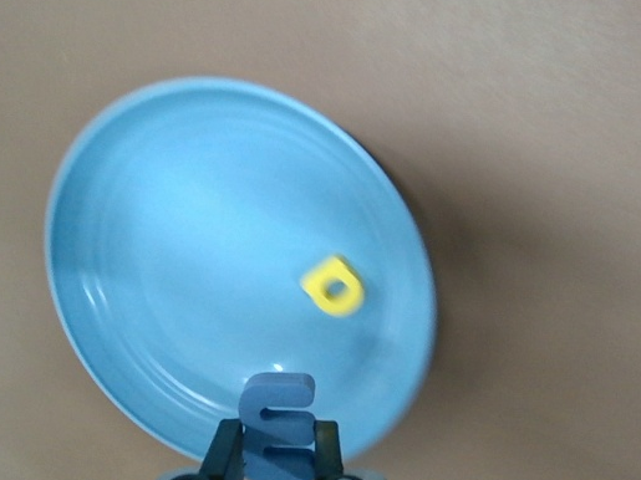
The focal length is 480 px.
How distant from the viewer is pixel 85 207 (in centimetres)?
23.9

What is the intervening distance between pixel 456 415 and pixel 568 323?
0.233 feet

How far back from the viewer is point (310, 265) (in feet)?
0.750

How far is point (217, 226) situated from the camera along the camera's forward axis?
236 mm

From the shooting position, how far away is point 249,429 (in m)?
0.140

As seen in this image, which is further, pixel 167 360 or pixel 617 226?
pixel 167 360

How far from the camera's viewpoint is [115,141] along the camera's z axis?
224 mm

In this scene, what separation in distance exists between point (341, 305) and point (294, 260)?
0.031 meters

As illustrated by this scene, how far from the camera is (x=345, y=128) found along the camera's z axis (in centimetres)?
21.6

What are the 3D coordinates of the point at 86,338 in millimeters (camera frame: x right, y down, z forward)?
(-128, 54, 257)

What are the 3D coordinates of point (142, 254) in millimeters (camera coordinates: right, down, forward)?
(-94, 8, 250)

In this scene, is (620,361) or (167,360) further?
(167,360)

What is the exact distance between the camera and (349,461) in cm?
26.4

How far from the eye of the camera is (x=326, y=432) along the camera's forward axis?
14.7cm

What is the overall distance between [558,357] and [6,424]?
0.360m

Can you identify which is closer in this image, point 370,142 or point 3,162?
point 370,142

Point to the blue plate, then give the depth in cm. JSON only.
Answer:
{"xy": [153, 246], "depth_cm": 24.8}

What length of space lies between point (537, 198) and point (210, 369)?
0.602ft
